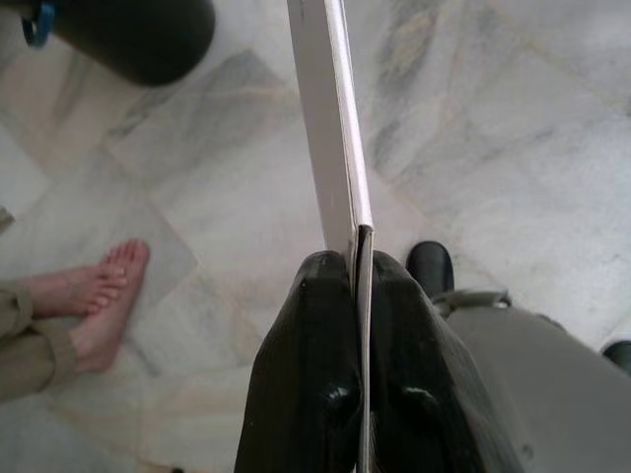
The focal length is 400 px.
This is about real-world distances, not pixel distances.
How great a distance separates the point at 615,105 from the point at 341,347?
0.726 meters

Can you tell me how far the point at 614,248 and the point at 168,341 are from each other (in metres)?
0.729

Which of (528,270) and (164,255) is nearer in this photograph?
(528,270)

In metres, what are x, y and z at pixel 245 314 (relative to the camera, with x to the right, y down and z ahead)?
(-0.122, 0.134, 0.684)

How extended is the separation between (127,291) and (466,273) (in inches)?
22.70

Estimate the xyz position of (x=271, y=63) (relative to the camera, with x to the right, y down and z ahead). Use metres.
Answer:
(-0.081, -0.303, 0.704)

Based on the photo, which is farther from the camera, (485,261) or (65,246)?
(65,246)

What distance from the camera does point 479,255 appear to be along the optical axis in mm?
611

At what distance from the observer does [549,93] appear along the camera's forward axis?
614 mm

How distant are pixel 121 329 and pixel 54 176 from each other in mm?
365

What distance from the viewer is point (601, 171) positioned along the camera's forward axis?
59.3 centimetres

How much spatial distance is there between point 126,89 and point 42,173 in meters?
0.255

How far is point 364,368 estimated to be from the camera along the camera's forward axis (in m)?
0.065

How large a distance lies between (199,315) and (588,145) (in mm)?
678

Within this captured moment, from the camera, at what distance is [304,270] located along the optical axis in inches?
3.14

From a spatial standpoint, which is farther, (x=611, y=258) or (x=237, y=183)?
(x=237, y=183)

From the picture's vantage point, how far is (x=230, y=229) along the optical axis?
2.291ft

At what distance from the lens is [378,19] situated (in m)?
0.670

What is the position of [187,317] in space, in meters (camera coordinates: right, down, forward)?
(-0.229, 0.144, 0.707)

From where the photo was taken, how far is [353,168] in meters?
0.087

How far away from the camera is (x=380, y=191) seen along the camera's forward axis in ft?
2.111
